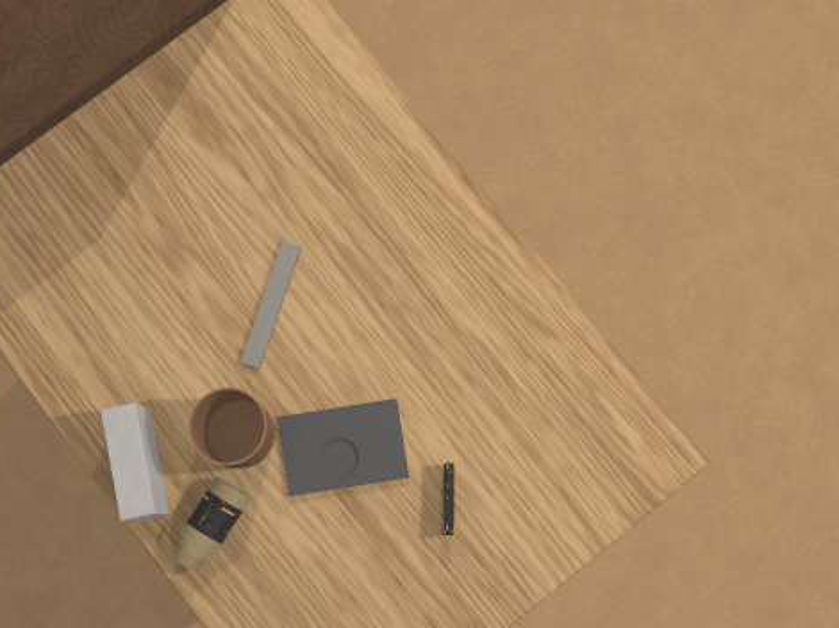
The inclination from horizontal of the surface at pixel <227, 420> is 0°.
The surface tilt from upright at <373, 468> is 90°.
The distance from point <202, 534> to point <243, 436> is 11.3 centimetres.
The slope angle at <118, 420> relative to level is 0°.
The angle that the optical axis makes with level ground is 79°.
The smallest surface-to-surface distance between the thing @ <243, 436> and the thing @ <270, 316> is 3.4 centimetres.
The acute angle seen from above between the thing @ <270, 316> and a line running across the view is 72°.
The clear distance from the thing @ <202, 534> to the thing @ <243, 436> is 1.3 centimetres.
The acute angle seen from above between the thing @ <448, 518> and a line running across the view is 89°.
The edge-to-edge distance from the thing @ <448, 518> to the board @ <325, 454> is 3.6 centimetres.
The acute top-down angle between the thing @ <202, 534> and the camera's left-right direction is 59°.
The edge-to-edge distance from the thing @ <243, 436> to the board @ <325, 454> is 0.6 centimetres.
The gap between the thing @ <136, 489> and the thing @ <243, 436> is 5.0 centimetres.
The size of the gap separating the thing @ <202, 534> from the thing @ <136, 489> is 2.3 centimetres.
